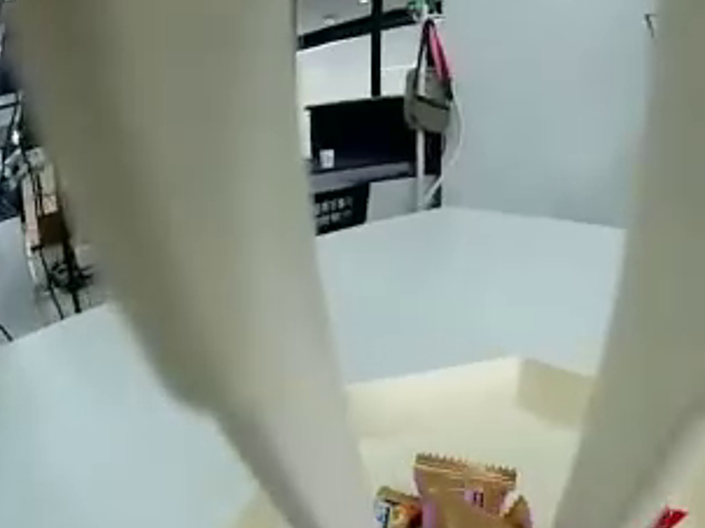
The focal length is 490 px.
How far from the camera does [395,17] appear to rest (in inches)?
129.88

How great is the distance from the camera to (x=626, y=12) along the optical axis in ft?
6.30

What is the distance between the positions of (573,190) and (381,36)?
1.94 meters

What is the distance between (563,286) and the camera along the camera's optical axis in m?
0.48

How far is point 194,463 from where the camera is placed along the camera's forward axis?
243 mm

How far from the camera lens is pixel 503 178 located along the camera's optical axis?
243.8 cm

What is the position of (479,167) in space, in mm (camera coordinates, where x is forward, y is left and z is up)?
(2477, -644, 517)

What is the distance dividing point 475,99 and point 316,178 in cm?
93.2

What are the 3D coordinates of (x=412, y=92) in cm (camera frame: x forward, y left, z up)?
(240.6, -27.1, 88.4)

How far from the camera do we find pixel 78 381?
0.35 metres

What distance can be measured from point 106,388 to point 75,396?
0.03 meters

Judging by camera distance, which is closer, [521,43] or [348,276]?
[348,276]

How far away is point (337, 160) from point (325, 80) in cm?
167.4

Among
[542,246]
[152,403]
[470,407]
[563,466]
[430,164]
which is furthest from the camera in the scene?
[430,164]

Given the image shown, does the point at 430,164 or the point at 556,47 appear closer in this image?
the point at 556,47

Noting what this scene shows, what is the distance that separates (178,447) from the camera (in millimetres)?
260

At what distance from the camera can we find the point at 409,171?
8.255 ft

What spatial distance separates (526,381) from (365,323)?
19.3 cm

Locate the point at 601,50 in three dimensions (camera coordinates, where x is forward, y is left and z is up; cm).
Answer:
(203.8, -114.1, 110.4)

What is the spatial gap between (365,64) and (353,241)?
3.15 m

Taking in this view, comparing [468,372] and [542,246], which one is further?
[542,246]

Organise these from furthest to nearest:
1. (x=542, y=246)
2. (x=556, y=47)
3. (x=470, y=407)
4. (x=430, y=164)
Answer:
(x=430, y=164) > (x=556, y=47) > (x=542, y=246) > (x=470, y=407)

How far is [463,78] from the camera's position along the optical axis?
2.40 metres
